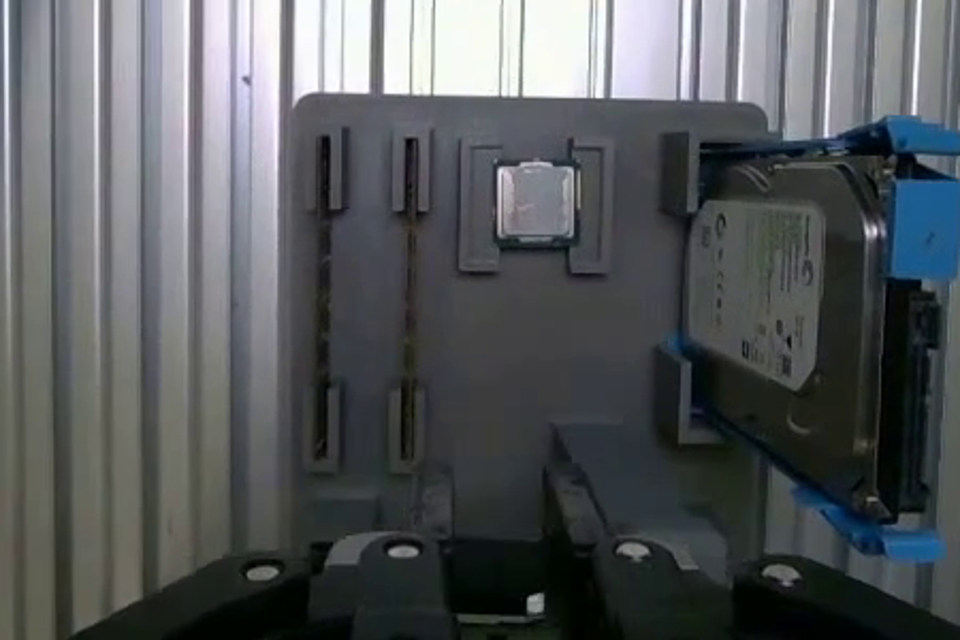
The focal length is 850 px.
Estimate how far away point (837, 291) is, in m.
0.240
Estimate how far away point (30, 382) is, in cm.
37.3
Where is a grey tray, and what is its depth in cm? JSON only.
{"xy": [606, 346], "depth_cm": 37.1}
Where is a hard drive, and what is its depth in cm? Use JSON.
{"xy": [798, 314], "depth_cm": 26.3}
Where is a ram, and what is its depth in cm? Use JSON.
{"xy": [412, 323], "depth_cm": 36.7}
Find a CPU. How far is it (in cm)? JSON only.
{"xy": [534, 201], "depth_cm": 35.6}
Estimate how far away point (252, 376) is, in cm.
37.6
